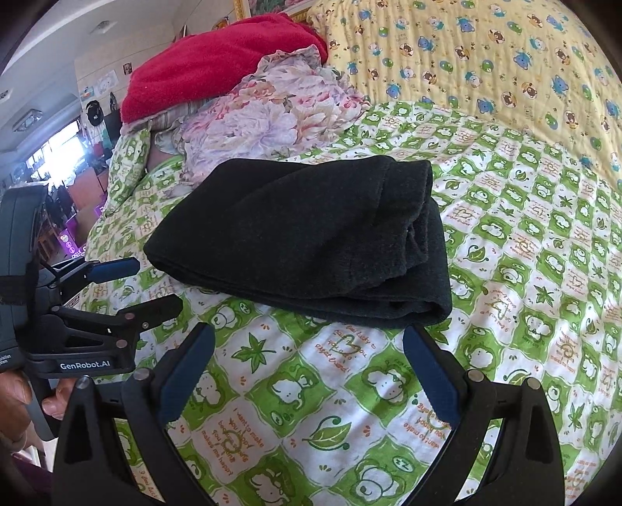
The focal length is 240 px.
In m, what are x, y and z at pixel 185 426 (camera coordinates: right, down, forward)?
(-0.081, 0.112, 0.113)

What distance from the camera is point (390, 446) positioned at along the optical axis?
3.78 inches

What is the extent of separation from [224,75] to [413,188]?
1.574ft

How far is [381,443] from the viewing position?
0.322ft

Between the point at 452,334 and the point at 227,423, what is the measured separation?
0.523 feet

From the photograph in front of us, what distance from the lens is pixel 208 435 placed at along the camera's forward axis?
109 mm

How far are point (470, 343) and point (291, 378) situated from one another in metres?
0.123

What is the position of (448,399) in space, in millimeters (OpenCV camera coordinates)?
(49, 50, 62)

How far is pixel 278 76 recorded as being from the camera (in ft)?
1.314

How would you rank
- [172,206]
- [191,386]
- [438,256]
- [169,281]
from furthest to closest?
1. [172,206]
2. [169,281]
3. [438,256]
4. [191,386]

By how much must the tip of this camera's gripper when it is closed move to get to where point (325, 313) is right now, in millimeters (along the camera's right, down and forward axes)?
(11, 3, 37)

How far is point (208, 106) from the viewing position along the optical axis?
420mm

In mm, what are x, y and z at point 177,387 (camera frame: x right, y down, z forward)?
(-48, 47, 68)

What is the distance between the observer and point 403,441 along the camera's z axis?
0.096m

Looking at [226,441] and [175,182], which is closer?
[226,441]

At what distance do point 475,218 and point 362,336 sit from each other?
7.20 inches

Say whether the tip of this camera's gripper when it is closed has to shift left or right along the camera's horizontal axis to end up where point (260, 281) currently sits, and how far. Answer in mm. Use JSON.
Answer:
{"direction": "left", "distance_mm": 32}

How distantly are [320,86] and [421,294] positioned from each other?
1.564ft

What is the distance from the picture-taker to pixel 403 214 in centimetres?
13.3

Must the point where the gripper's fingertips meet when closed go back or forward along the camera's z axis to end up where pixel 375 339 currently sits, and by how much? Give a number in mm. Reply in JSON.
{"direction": "forward", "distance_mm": 21}

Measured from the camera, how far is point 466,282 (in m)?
0.165

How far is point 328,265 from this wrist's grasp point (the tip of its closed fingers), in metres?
0.035

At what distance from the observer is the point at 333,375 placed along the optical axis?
0.444ft

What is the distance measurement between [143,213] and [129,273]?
8.16 inches

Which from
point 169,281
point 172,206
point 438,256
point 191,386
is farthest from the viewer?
point 172,206

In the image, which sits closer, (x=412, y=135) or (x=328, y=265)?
(x=328, y=265)

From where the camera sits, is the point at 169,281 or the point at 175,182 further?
the point at 175,182
